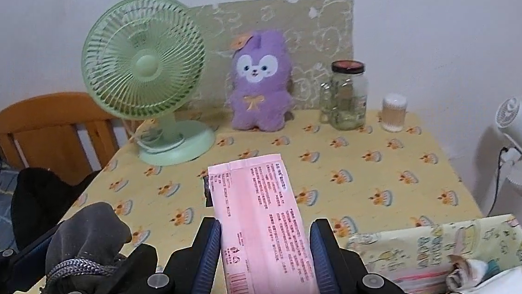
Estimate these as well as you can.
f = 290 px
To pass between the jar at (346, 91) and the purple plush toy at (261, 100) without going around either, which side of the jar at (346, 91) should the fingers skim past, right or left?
left
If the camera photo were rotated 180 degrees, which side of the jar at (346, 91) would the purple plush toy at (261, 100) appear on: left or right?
right
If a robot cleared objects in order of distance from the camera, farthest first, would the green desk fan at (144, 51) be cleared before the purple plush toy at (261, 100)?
no
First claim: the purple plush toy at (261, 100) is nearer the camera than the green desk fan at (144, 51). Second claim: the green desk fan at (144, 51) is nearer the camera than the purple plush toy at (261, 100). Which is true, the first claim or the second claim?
the second claim
